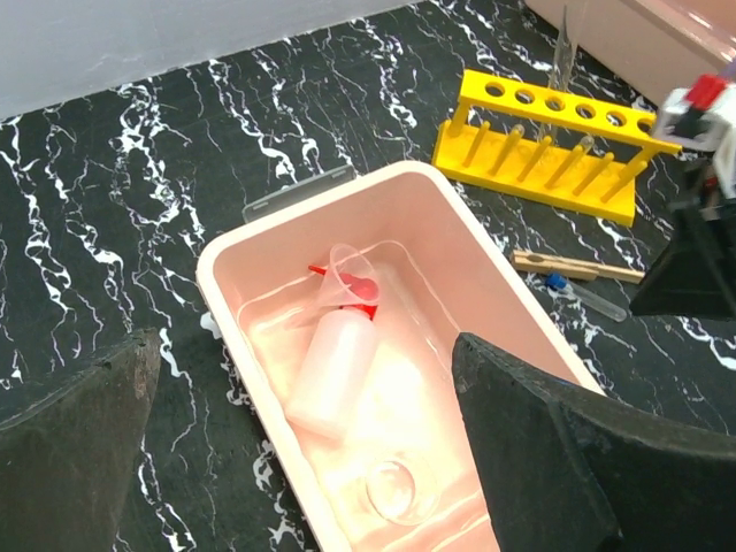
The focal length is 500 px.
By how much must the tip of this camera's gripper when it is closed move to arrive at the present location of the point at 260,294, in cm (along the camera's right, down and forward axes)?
(-8.0, -0.2, 30.3)

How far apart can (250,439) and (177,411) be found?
0.239 ft

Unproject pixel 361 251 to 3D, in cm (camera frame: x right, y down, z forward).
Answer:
(-0.8, -2.4, 48.9)

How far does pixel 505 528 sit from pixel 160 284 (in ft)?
1.48

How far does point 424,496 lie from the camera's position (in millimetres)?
441

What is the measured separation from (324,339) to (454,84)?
1.332ft

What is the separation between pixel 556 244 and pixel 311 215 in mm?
315

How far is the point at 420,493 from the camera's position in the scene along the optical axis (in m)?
0.44

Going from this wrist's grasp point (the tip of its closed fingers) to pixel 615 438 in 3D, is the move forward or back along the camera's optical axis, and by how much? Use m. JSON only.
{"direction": "back", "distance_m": 0.073}

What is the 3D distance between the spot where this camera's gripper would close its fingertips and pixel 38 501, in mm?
81

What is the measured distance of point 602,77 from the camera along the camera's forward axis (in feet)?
2.30

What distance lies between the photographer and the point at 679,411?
514 mm

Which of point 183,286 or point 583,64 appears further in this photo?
point 583,64

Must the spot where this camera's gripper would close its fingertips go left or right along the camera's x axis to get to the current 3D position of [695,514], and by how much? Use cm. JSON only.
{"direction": "right", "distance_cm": 5.7}

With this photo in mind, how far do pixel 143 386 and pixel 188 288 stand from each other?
386mm

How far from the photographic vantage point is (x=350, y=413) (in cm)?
42.1

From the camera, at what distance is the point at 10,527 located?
2.76 inches

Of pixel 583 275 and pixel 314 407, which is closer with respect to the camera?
pixel 314 407

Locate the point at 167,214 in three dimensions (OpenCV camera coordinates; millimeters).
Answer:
(-221, -68, 526)

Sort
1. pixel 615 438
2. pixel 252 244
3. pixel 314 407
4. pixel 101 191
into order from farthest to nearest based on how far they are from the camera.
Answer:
pixel 101 191, pixel 314 407, pixel 252 244, pixel 615 438

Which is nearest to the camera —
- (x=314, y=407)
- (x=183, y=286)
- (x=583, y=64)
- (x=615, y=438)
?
(x=615, y=438)

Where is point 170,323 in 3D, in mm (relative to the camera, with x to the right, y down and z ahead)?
(-197, 48, 476)

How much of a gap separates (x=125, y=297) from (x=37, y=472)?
0.45 meters

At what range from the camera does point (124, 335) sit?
46.4cm

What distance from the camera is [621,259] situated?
58.1cm

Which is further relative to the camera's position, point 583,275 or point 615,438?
point 583,275

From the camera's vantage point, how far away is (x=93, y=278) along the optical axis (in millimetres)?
484
